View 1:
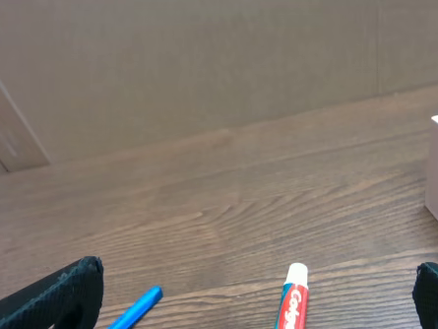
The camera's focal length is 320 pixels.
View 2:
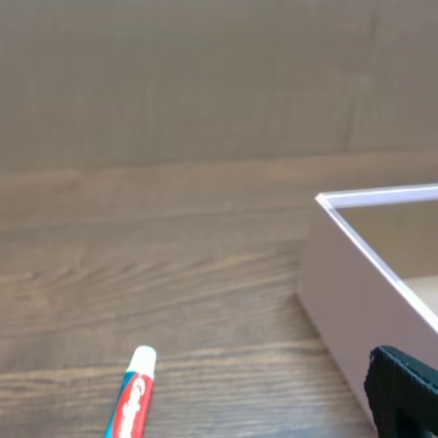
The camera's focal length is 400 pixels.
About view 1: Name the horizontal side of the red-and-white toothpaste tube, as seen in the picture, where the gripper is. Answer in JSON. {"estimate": "left"}
